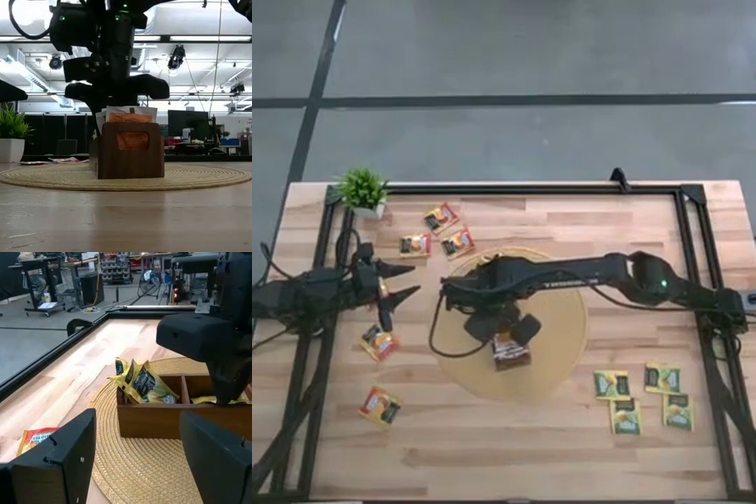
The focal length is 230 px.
Estimate how much forward motion is left before the fingertips draw even with the box at (230, 421).

About 120 millimetres

how much to move the arm left or right and up or down so it lines up with the box at (230, 421)

Right by 110 millimetres, down by 71 millimetres

